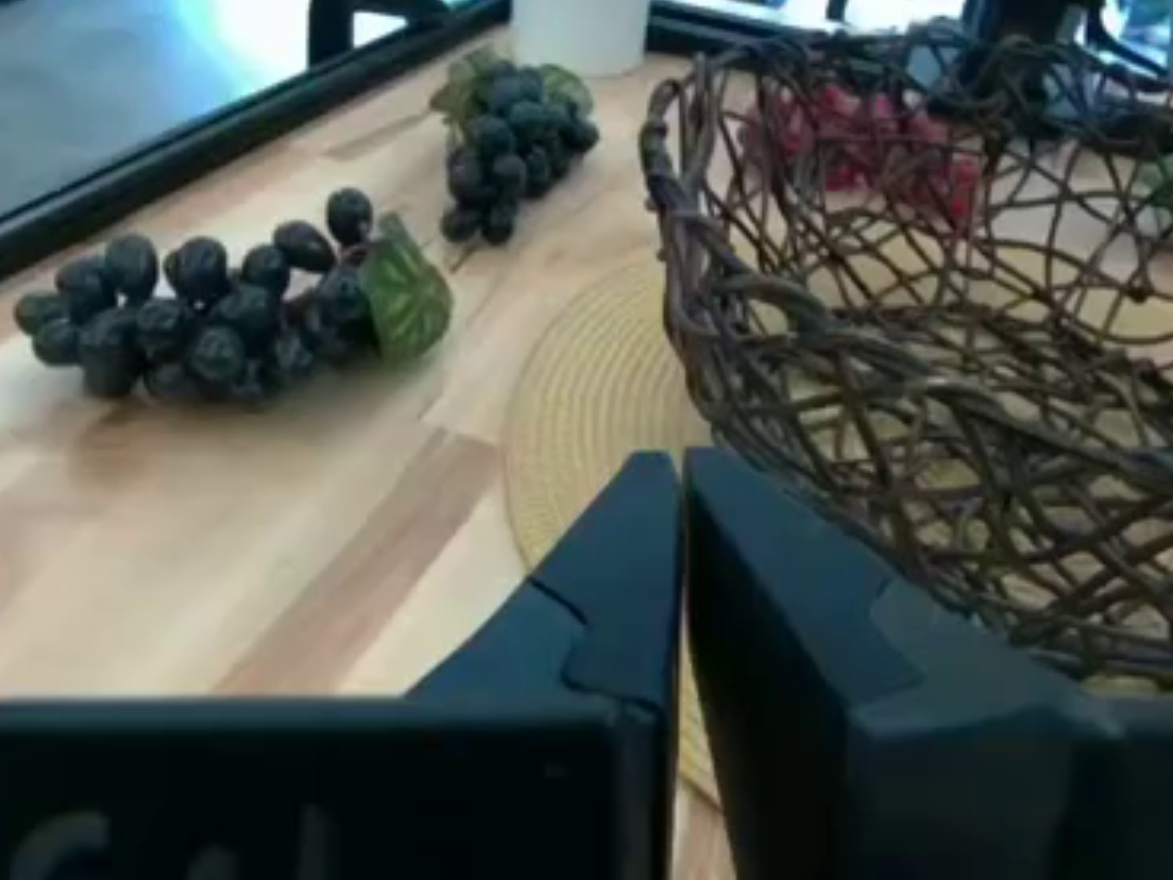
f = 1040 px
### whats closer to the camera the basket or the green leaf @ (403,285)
green leaf

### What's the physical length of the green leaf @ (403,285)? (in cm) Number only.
5

